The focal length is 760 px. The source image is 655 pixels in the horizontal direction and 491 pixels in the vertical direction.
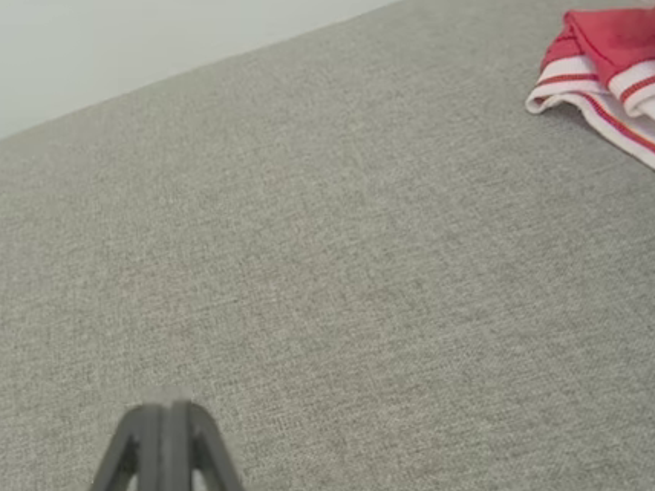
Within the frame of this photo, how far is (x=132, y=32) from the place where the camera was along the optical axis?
1.966 feet

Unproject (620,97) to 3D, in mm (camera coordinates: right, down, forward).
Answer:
(91, -45, 271)

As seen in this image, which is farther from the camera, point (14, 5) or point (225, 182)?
point (14, 5)

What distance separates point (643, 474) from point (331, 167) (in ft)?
0.526

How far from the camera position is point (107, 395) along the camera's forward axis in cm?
21.0

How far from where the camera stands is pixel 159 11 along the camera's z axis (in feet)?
1.959

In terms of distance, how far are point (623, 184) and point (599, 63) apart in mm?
54

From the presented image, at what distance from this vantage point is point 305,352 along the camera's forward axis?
213 mm

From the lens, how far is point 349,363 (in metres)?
0.207

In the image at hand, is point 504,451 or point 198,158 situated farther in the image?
point 198,158

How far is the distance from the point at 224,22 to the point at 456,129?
1.190 feet

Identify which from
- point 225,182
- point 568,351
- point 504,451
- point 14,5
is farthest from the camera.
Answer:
point 14,5

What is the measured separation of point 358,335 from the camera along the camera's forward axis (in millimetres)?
215

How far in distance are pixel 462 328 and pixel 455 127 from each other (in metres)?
0.110

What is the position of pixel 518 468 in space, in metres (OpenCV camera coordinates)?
(0.044, 0.051, 0.175)

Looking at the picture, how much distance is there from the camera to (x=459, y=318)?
0.703ft

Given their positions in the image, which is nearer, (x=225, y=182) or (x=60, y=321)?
(x=60, y=321)

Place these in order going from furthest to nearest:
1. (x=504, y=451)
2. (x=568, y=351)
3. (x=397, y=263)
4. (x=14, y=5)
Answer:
1. (x=14, y=5)
2. (x=397, y=263)
3. (x=568, y=351)
4. (x=504, y=451)

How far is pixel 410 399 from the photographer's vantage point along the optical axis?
19.4 centimetres

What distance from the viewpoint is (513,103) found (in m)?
0.307

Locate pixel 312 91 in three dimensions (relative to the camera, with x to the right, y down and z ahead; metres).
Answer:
(-0.008, -0.067, 0.358)

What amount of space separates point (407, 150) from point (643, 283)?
105 mm

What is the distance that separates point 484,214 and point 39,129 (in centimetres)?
27.6
